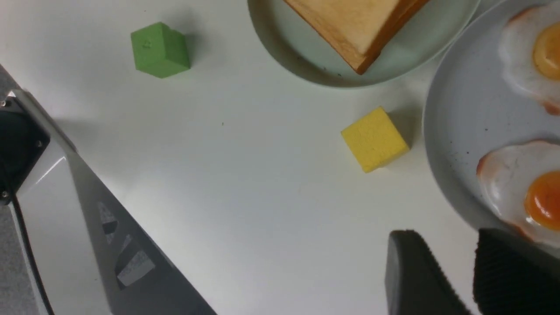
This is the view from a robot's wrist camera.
**After turning the image 90 degrees clockwise, is the orange-yolked white fried egg at (518, 169) above or below the green cube at (158, 42)?
[A] below
[B] above**
A

**Left or right: which direction should I push the orange-yolked white fried egg at (518, 169) to close its gap with the photo's centre line?
[A] right
[B] left**
B

**For the longest reach from an image edge to the green cube at (158, 42), should the arm enter from the left or right edge?
[A] right
[B] left**
A

